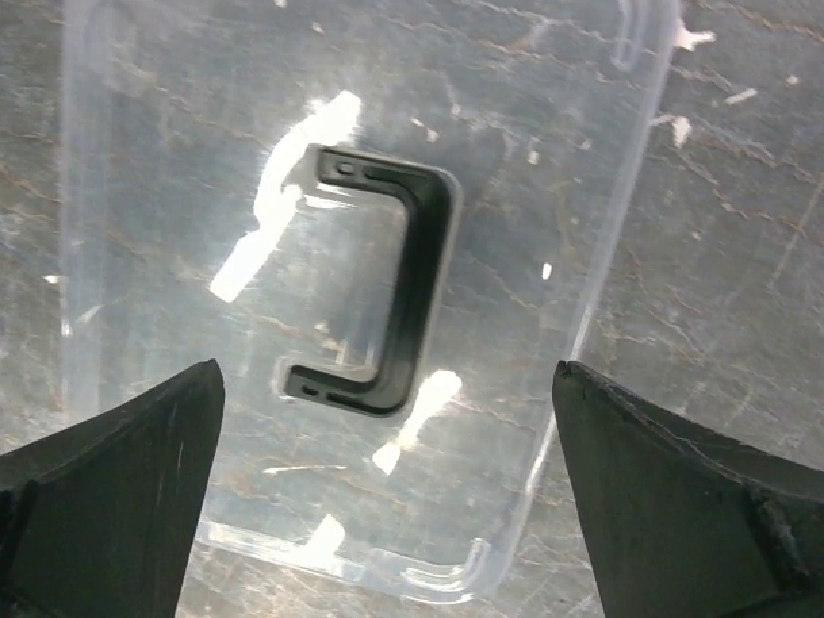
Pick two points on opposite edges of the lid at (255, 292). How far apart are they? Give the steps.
True span ≈ 19.2 cm
Endpoints: (64, 292), (597, 292)
Span in the image = 597 - 64 = 533 px
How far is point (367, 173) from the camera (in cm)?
18.8
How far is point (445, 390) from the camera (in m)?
0.205
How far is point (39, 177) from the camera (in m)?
0.208
